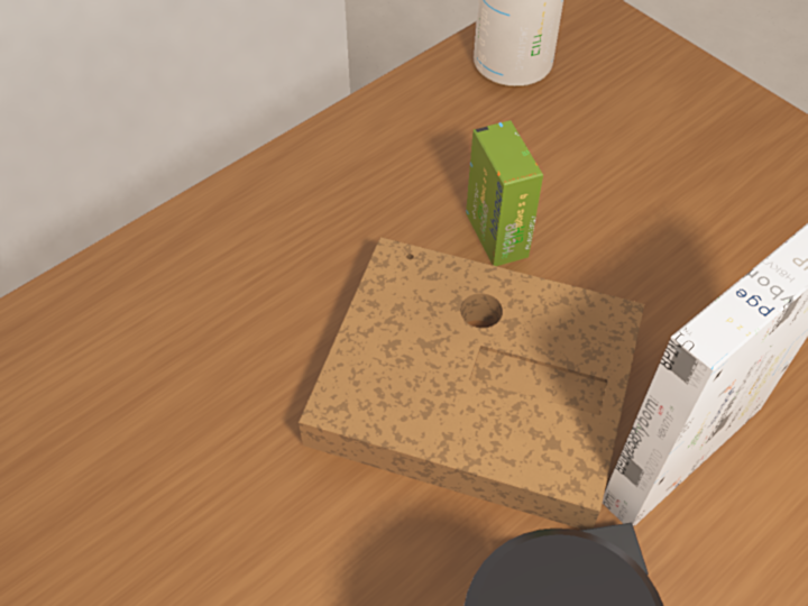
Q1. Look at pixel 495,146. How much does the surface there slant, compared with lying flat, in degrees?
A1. Roughly 0°

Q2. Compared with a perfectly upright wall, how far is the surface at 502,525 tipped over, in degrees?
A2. Roughly 90°

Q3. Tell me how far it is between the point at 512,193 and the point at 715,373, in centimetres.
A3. Roughly 18.2 cm

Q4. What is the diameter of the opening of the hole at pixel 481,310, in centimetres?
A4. Roughly 2.2 cm

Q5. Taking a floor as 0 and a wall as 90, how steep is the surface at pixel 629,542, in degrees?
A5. Roughly 0°

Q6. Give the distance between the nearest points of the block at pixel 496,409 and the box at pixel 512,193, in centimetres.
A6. Roughly 1.7 cm

